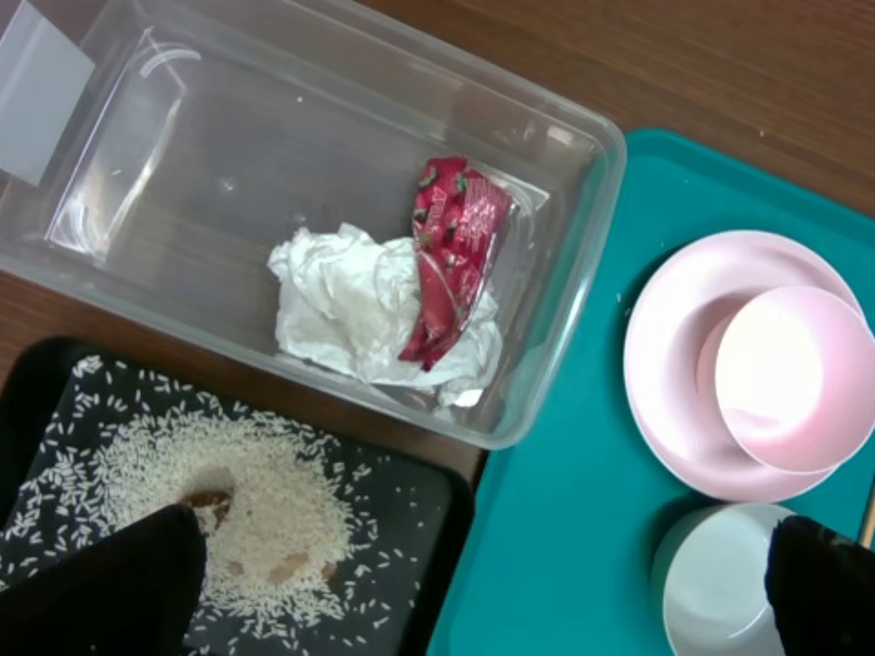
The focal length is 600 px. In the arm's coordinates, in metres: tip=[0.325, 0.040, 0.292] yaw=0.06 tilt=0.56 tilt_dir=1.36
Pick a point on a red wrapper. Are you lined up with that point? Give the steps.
Red wrapper: pixel (460, 203)
Where the gripper would land: (416, 426)
Error right in the image ≈ 0.025 m
Error up in the image ≈ 0.133 m
Image right, in the arm's axes = (cos(yaw), sin(yaw)) = (cos(0.06), sin(0.06)) = (0.998, 0.060)
Image up, in the arm's axes = (-sin(yaw), cos(yaw)) = (-0.060, 0.998)
Move = error right × image right + error up × image up = 0.025 × (0.998, 0.060) + 0.133 × (-0.060, 0.998) = (0.017, 0.134) m
Goal = tip + move = (0.325, 0.040) + (0.017, 0.134) = (0.342, 0.174) m
Distance to move = √(0.017² + 0.134²) = 0.135 m
Lined up (within 0.02 m)? 0.135 ≥ 0.02, so no
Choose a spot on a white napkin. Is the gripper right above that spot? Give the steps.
White napkin: pixel (350, 303)
Where the gripper would land: (416, 426)
Error right in the image ≈ -0.038 m
Error up in the image ≈ 0.069 m
Image right, in the arm's axes = (cos(yaw), sin(yaw)) = (cos(0.06), sin(0.06)) = (0.998, 0.060)
Image up, in the arm's axes = (-sin(yaw), cos(yaw)) = (-0.060, 0.998)
Move = error right × image right + error up × image up = -0.038 × (0.998, 0.060) + 0.069 × (-0.060, 0.998) = (-0.042, 0.067) m
Goal = tip + move = (0.325, 0.040) + (-0.042, 0.067) = (0.283, 0.107) m
Distance to move = √((-0.042)² + 0.067²) = 0.079 m
Lined up (within 0.02 m)? 0.079 ≥ 0.02, so no
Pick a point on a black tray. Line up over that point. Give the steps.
Black tray: pixel (42, 389)
Where the gripper would land: (416, 426)
Error right in the image ≈ -0.222 m
Error up in the image ≈ 0.018 m
Image right, in the arm's axes = (cos(yaw), sin(yaw)) = (cos(0.06), sin(0.06)) = (0.998, 0.060)
Image up, in the arm's axes = (-sin(yaw), cos(yaw)) = (-0.060, 0.998)
Move = error right × image right + error up × image up = -0.222 × (0.998, 0.060) + 0.018 × (-0.060, 0.998) = (-0.223, 0.005) m
Goal = tip + move = (0.325, 0.040) + (-0.223, 0.005) = (0.102, 0.045) m
Distance to move = √((-0.223)² + 0.005²) = 0.223 m
Already lined up (within 0.02 m)? 0.223 ≥ 0.02, so no
